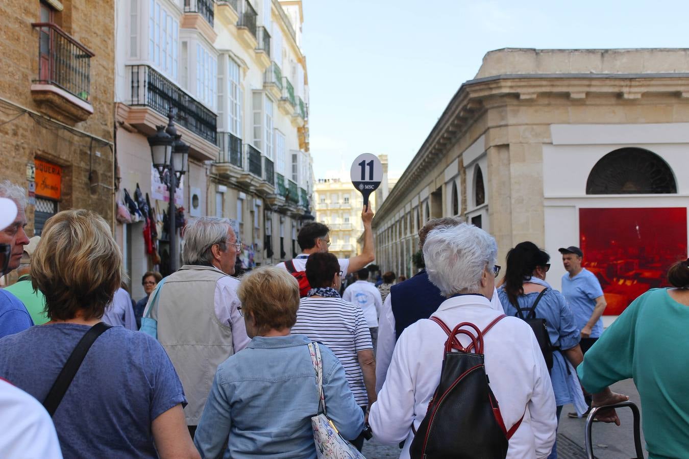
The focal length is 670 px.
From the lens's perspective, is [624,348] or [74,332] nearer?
[74,332]

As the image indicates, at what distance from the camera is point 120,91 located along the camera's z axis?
47.7 ft

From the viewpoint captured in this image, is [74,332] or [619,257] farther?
[619,257]

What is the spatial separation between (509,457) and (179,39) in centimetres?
1725

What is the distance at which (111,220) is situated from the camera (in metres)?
13.8

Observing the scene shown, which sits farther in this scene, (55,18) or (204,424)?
(55,18)

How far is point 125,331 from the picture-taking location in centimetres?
221

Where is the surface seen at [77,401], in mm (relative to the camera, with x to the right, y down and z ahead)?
(-835, 537, 2102)

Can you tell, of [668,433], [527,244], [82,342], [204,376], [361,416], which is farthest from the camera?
[527,244]

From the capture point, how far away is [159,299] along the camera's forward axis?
13.4 feet

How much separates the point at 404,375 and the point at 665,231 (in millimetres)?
12089

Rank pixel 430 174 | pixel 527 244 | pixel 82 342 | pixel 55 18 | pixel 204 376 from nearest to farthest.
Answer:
pixel 82 342 → pixel 204 376 → pixel 527 244 → pixel 55 18 → pixel 430 174

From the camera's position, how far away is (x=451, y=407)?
2.39 meters

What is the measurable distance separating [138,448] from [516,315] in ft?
10.9

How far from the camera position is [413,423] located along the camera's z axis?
2.65 m

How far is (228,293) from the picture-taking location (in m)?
4.00

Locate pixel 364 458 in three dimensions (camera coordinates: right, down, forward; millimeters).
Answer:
(84, 951, 2791)

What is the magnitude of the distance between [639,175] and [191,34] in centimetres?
1175

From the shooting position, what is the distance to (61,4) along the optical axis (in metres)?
12.4

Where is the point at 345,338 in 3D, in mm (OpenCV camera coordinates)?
(5, 655, 4039)

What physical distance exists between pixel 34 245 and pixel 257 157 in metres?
21.7

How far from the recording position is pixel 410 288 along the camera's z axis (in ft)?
13.7

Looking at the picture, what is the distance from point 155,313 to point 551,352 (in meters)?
2.75
